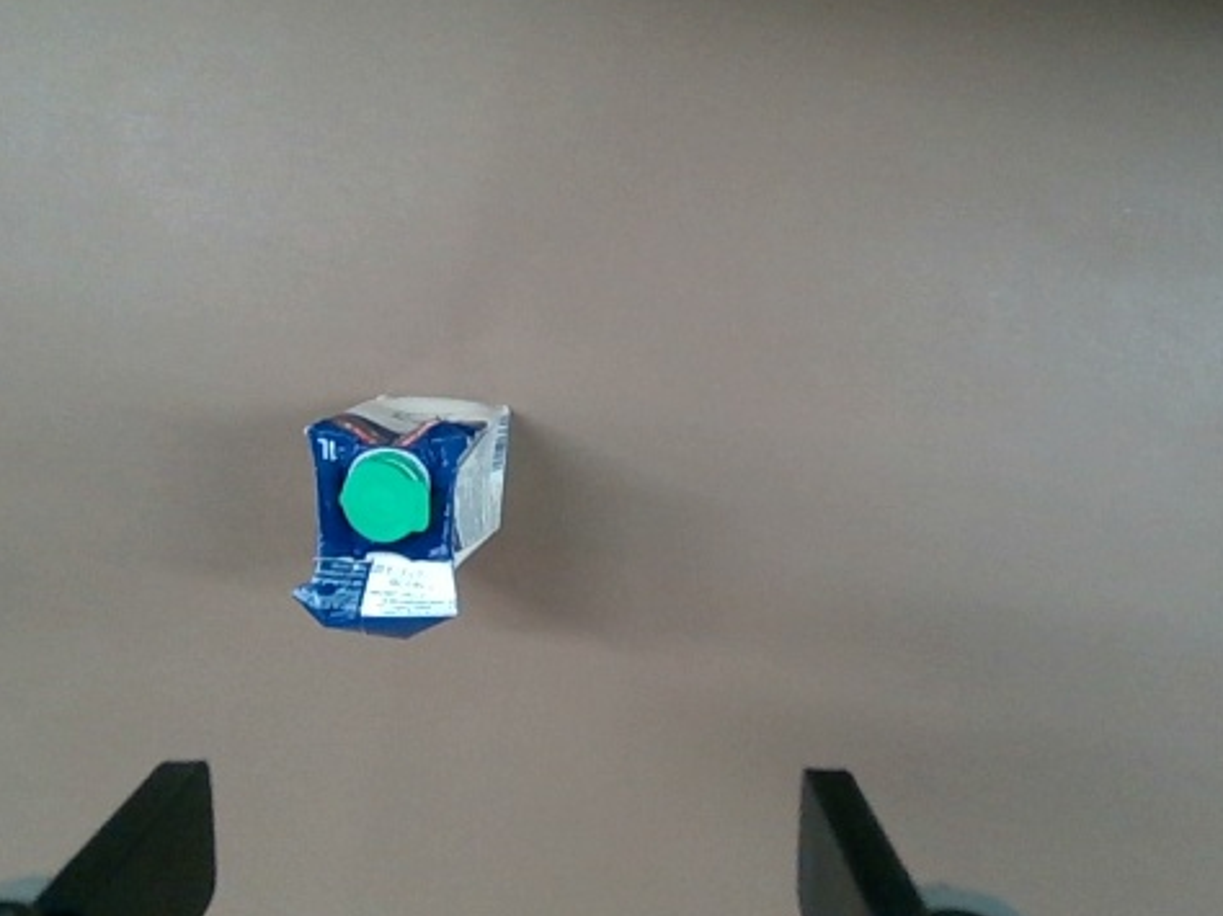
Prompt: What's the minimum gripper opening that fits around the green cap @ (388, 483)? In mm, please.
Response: About 33 mm.

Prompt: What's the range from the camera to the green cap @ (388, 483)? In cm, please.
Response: About 36.1 cm.

